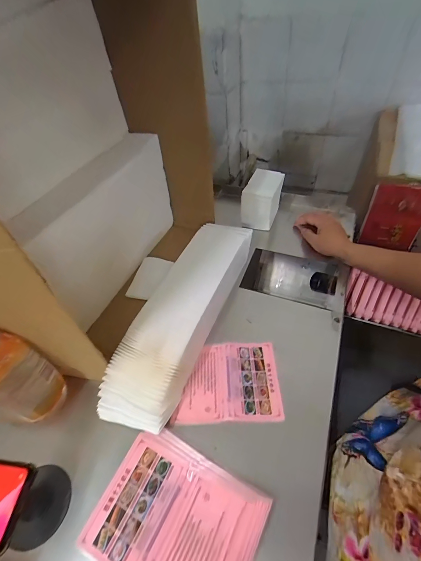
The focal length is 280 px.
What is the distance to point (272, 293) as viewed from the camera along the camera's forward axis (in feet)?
2.450

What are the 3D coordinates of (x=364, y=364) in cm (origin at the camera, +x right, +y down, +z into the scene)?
(60.6, 32.8, 110.1)

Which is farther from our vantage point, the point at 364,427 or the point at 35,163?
the point at 35,163

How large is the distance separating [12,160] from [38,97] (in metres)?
0.119

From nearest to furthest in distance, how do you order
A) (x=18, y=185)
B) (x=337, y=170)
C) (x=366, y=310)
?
1. (x=18, y=185)
2. (x=366, y=310)
3. (x=337, y=170)

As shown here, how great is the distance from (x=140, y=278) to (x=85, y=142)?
291mm

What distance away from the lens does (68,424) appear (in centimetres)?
46.3

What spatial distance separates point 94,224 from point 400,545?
0.579 metres

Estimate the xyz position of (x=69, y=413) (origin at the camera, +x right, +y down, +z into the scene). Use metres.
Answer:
(-0.236, 0.223, 0.469)

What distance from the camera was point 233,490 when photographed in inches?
12.90

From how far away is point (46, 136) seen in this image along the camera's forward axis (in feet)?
1.712

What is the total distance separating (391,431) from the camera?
365mm

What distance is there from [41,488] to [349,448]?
1.325 ft

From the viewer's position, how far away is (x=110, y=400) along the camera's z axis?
392 millimetres

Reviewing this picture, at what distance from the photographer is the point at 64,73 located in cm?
48.5

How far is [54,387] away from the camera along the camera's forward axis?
16.26 inches

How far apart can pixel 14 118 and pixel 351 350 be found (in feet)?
4.011

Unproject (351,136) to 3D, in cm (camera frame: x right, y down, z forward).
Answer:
(48.9, -50.1, 97.3)

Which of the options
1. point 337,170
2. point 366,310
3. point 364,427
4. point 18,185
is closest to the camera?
point 364,427

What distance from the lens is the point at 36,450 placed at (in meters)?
0.418

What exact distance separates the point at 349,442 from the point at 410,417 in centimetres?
8.6

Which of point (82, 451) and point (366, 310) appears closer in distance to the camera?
point (82, 451)

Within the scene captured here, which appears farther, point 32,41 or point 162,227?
point 162,227
